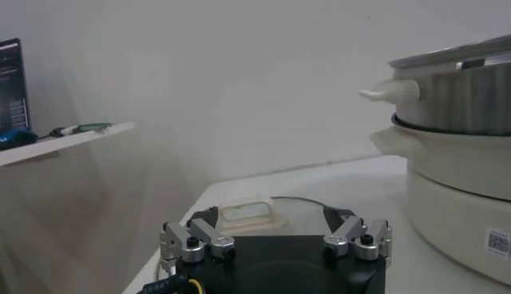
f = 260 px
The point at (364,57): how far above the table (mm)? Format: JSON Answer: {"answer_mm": 242}
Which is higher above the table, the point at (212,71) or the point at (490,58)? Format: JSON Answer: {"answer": "point at (212,71)"}
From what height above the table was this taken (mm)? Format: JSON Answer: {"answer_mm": 215}
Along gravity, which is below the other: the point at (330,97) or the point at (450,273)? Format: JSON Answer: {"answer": "point at (450,273)"}
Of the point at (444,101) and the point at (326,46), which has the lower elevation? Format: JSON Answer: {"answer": "point at (444,101)"}
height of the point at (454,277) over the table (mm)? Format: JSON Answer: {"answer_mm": 0}
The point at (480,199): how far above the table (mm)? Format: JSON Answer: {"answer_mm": 87}
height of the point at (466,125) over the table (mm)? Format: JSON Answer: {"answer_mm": 153}
